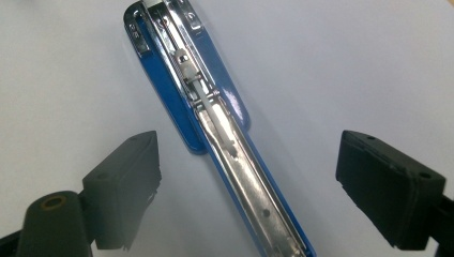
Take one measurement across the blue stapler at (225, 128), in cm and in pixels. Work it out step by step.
Real span ≈ 4.5 cm
Opposite edges: (189, 148), (249, 117)
Apparent span = √((249 - 189)² + (148 - 117)²) = 68 px
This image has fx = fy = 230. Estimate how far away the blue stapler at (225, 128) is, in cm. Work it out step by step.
Distance from the camera = focal length · real span / apparent span = 230 · 4.5 / 68 = 15.2 cm
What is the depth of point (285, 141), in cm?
16.4
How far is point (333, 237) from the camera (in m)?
0.15
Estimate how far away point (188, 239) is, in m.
0.15
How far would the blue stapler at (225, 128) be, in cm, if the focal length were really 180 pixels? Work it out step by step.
Distance from the camera = focal length · real span / apparent span = 180 · 4.5 / 68 = 11.9 cm
